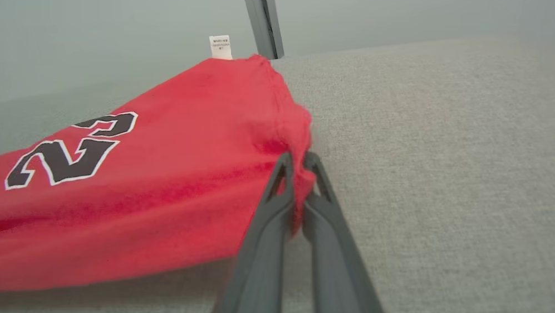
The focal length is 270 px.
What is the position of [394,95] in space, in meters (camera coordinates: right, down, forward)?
(0.110, -0.058, 0.247)

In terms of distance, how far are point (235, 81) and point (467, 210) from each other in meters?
0.219

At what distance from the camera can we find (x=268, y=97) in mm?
222

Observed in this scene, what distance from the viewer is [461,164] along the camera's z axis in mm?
172

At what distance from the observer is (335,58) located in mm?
348

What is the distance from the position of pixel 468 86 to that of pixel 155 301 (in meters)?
0.296

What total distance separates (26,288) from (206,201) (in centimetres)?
10.6

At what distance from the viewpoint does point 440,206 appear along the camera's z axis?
15.5 cm

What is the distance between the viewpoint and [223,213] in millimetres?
147

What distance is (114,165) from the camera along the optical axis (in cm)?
19.1

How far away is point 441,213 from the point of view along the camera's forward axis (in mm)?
151

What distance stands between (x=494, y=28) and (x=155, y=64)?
2.668 ft

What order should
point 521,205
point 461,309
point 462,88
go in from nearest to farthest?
1. point 461,309
2. point 521,205
3. point 462,88

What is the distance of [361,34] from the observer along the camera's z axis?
1.955ft

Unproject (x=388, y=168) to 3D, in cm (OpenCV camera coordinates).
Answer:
(7.6, 0.8, 18.3)

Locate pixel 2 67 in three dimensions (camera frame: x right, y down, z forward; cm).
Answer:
(-78.2, -25.1, 78.6)

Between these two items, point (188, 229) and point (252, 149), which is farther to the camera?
point (252, 149)

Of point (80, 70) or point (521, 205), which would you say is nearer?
point (521, 205)

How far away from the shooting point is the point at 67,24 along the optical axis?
0.672 metres

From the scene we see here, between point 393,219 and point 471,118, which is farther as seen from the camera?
point 471,118

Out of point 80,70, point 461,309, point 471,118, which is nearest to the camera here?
point 461,309

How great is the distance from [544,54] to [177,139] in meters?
0.385

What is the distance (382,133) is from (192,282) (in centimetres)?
16.6
